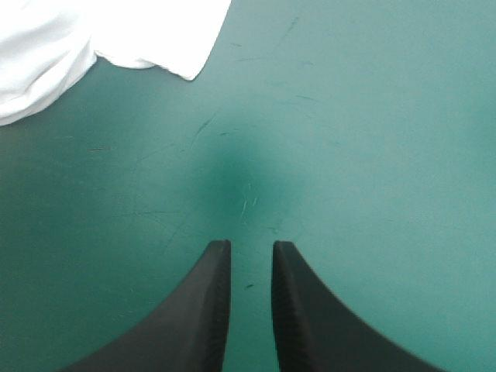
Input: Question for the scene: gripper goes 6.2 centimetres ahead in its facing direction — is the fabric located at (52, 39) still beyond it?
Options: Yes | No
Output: Yes
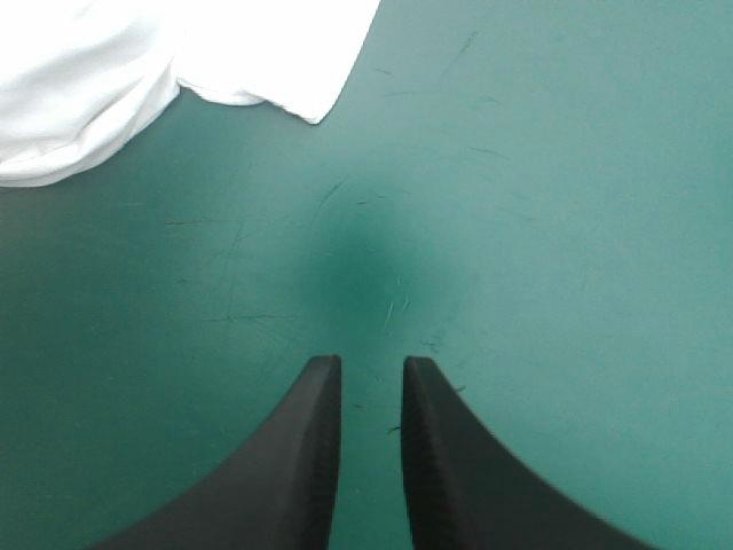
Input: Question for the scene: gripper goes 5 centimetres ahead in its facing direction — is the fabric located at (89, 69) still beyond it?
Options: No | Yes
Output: Yes
